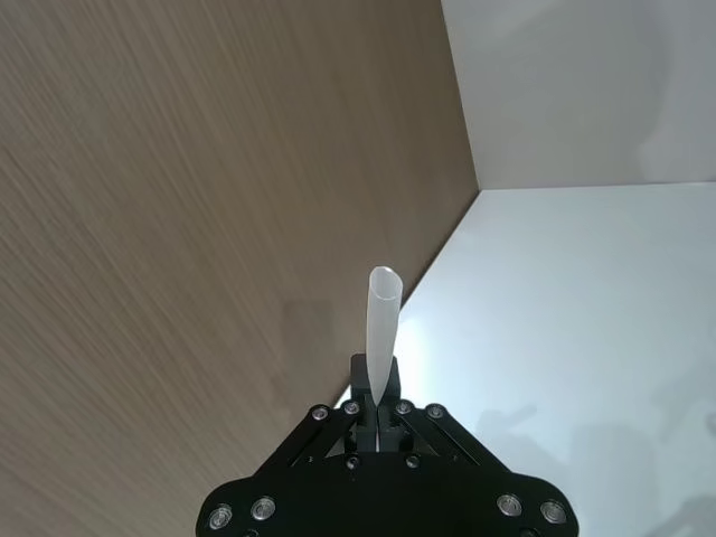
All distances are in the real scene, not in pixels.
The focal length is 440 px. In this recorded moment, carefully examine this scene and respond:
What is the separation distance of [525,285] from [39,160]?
0.502m

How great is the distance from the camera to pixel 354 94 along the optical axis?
471 millimetres

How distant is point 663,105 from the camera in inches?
22.63

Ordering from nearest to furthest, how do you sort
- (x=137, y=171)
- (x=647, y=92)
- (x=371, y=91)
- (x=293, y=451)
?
(x=293, y=451) < (x=137, y=171) < (x=371, y=91) < (x=647, y=92)

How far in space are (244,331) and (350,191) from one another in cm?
19.6

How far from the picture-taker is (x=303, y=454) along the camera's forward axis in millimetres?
120

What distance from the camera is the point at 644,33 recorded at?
53.3 cm

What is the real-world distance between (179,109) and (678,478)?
0.450 meters

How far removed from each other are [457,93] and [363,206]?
1.026ft

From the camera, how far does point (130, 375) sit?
0.979ft

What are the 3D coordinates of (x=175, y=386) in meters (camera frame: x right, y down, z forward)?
(-0.137, 0.084, 0.328)

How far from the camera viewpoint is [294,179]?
410 mm

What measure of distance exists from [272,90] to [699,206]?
0.555 meters

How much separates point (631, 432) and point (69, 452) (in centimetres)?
41.5

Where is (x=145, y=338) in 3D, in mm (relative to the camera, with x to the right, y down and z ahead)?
(-148, 45, 305)

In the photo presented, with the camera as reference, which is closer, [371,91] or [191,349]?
[191,349]

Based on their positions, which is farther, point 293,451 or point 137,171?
point 137,171

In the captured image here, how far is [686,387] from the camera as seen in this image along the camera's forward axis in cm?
37.6

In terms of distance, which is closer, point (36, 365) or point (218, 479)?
point (36, 365)

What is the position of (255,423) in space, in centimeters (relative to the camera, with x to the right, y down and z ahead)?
(-9.3, 13.6, 39.9)

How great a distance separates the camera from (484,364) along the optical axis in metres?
0.473

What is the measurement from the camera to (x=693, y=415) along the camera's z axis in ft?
1.166

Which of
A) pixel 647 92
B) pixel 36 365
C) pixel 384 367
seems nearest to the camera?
pixel 384 367
